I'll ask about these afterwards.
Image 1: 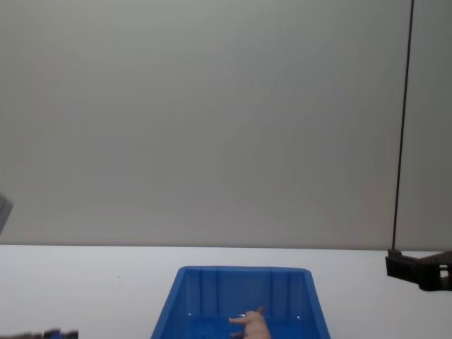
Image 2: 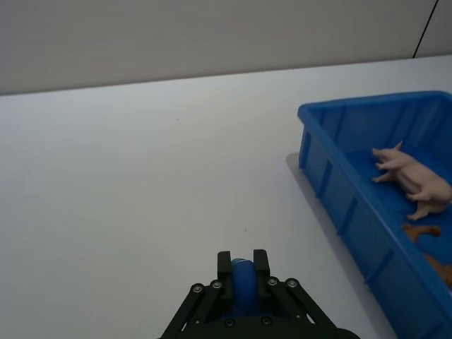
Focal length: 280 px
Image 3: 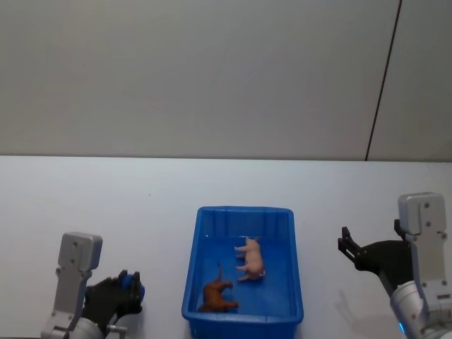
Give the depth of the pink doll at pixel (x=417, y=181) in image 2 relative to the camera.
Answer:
Approximately 261 millimetres.
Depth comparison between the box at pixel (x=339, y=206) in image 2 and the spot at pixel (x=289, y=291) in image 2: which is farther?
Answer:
Probably the box at pixel (x=339, y=206) in image 2.
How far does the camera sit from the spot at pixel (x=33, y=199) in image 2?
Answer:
The depth is 283 millimetres.
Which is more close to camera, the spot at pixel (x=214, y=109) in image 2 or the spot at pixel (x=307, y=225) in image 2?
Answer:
the spot at pixel (x=307, y=225) in image 2
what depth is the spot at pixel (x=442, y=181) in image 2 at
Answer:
Around 254 millimetres.
